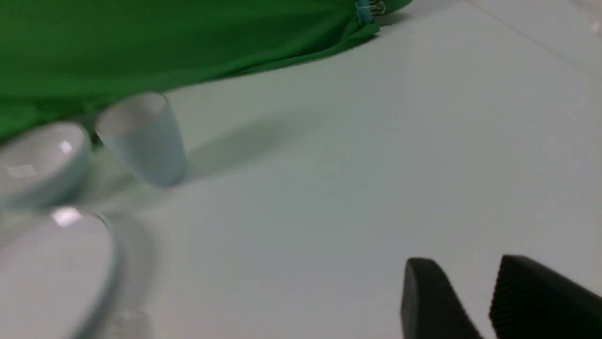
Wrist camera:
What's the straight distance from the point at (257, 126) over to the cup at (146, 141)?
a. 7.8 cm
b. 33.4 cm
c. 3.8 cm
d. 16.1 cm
d
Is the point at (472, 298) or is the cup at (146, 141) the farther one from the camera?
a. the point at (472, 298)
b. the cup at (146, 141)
b
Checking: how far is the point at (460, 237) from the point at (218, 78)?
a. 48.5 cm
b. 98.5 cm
a
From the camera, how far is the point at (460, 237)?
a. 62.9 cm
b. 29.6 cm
b
